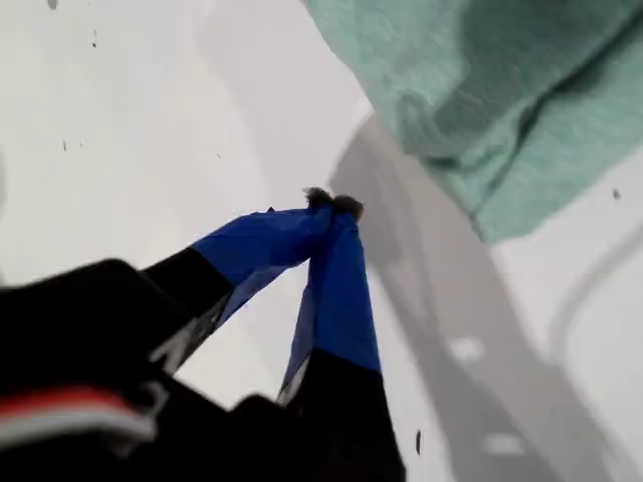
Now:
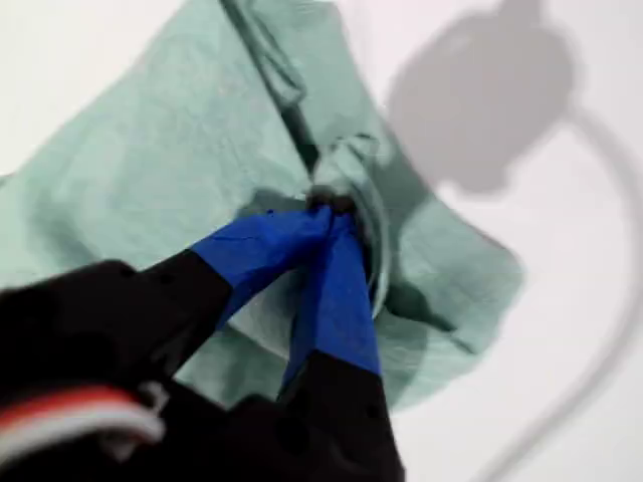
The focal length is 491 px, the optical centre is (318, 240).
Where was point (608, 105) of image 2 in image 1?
out of view
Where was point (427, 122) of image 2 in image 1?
out of view
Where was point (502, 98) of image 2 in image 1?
out of view
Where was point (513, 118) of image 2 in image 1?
out of view
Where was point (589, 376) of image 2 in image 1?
out of view
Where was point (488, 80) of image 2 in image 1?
out of view
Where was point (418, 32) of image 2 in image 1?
out of view
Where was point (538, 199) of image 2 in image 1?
out of view
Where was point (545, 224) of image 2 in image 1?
out of view
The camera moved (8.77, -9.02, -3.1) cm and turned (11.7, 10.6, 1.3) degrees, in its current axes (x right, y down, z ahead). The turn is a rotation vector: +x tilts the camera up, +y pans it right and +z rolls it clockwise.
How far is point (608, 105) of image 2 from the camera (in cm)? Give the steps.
Match in image 1: out of view, so can't triangulate
Depth ≈ 17.0 cm
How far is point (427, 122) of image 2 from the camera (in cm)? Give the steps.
Match in image 1: out of view, so can't triangulate
Depth ≈ 19.0 cm
